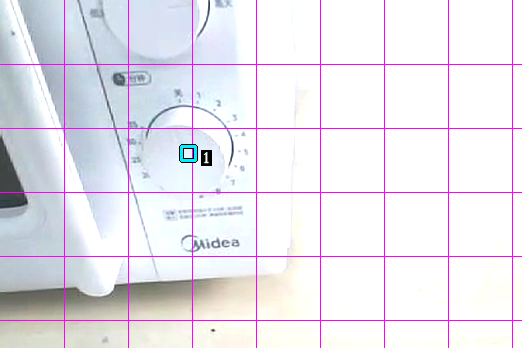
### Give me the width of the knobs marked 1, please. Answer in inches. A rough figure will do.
Around 2 inches

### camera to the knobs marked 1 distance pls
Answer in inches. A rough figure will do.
Around 13 inches

